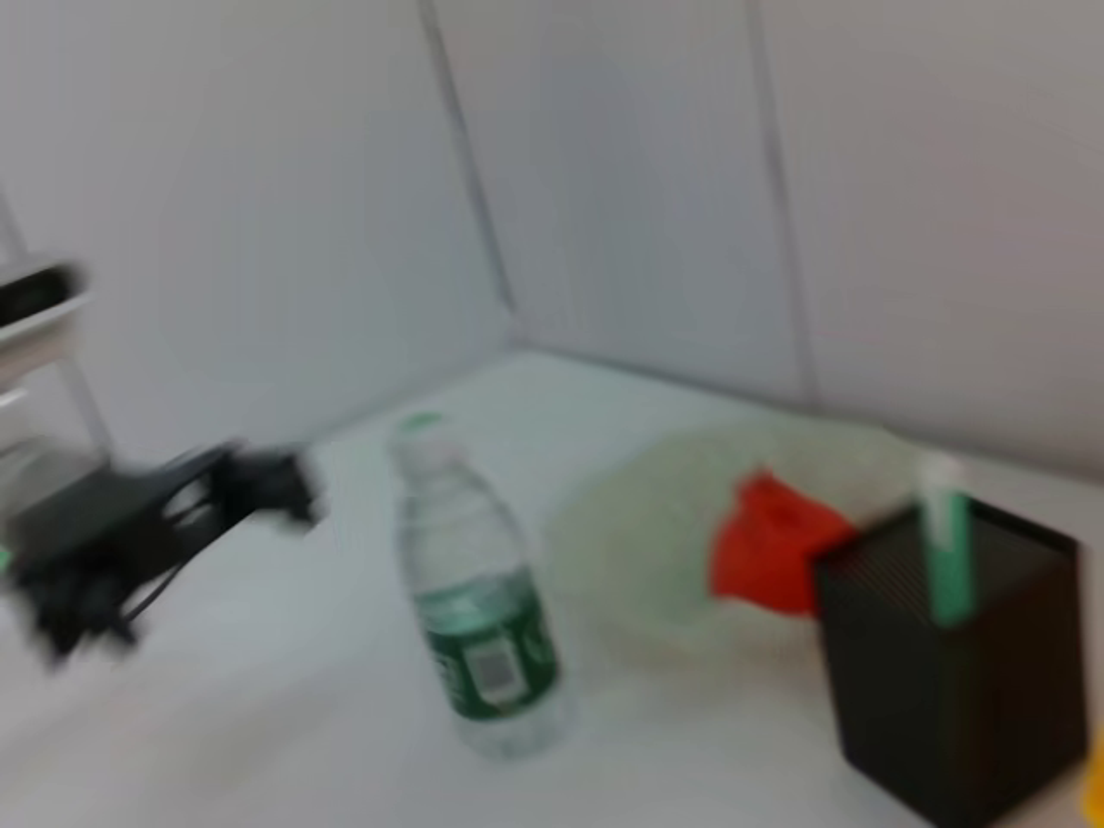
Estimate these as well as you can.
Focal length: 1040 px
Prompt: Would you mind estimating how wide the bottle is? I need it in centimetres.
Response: 5.7 centimetres

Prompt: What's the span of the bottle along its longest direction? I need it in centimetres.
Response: 17.8 centimetres

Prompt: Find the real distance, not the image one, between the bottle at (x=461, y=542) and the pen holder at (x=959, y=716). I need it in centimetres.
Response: 22.0 centimetres

